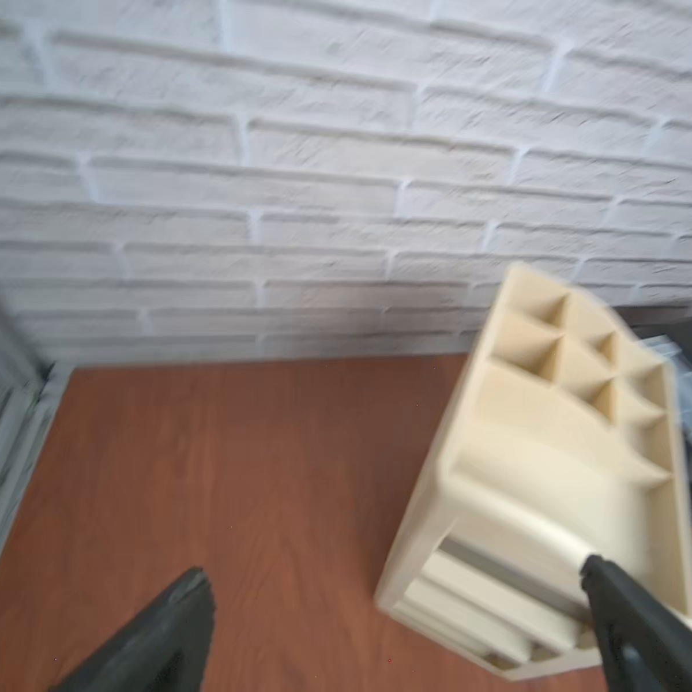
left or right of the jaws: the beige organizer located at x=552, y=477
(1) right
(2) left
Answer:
1
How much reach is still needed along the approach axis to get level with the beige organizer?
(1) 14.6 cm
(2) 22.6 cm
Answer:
1
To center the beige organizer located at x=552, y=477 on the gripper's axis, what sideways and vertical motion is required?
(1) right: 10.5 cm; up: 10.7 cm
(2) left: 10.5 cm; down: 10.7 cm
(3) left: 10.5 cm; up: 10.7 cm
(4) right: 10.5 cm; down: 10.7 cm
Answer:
4
